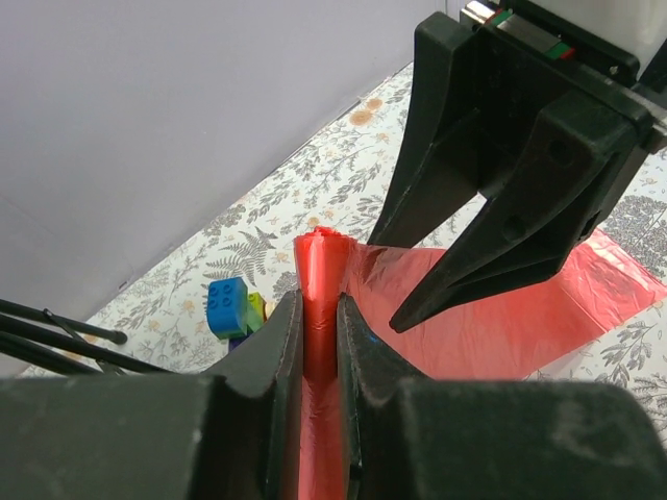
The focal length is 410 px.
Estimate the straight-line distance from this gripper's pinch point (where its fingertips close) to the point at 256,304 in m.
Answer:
0.384

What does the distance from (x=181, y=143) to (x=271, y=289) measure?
250 millimetres

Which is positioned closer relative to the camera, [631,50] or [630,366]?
[631,50]

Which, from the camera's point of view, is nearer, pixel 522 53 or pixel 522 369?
pixel 522 53

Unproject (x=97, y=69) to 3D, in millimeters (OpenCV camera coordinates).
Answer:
(-267, -216, 473)

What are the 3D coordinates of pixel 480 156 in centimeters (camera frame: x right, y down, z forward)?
(7.1, -4.4, 18.6)

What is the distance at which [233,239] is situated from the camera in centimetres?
65.1

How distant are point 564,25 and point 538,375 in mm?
412

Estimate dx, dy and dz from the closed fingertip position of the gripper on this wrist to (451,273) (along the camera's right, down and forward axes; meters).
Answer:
(0.052, -0.010, 0.015)

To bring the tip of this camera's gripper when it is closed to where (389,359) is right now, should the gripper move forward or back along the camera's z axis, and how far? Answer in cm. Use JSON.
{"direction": "back", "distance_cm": 6.3}

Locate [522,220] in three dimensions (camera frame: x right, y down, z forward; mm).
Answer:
(67, -11, 138)

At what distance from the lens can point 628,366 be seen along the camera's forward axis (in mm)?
427

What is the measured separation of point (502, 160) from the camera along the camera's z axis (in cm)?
17.3

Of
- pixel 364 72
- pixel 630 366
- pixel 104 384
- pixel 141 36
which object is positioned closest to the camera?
pixel 104 384

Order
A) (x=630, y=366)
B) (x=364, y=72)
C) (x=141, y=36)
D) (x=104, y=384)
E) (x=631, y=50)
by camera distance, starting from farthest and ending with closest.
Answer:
1. (x=364, y=72)
2. (x=141, y=36)
3. (x=630, y=366)
4. (x=631, y=50)
5. (x=104, y=384)

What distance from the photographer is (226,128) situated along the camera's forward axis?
0.628m

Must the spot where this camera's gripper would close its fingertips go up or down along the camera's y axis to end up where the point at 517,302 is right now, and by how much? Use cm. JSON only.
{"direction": "down", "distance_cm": 3.9}

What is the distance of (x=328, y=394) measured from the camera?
5.25 inches

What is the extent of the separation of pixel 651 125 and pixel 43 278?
0.668 metres

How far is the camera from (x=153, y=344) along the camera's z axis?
1.913 ft

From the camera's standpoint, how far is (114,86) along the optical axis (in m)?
0.495

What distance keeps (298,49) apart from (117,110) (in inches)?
11.37

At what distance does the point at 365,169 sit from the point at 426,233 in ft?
1.545

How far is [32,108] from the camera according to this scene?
45.4cm

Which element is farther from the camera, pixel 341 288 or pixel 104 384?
pixel 341 288

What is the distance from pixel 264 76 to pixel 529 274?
21.72 inches

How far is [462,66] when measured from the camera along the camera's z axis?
0.455 ft
